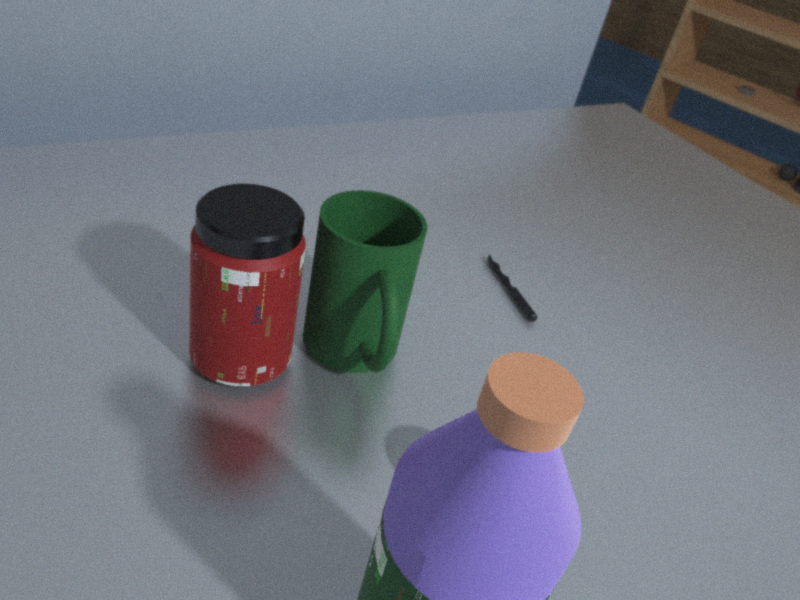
The z-distance from the camera to the jar located at x=245, y=283 is 15.2 inches.
The distance from the camera to the bottle located at x=485, y=496 is 8.6 inches.
The Euclidean distance from the spot at pixel x=484, y=387 to the mug located at x=361, y=278 measures 8.6 inches.
Of the mug located at x=361, y=278 and the spot at pixel x=86, y=544, the shallower in depth is the spot at pixel x=86, y=544.
A string stretched from the jar located at x=245, y=283 to the bottle located at x=485, y=496 would measure 8.4 inches.
The depth of the spot at pixel x=273, y=334 is 16.5 inches.
Seen from the camera, the spot at pixel x=673, y=91 lies further off than the spot at pixel x=484, y=387 by about 66.9 inches.
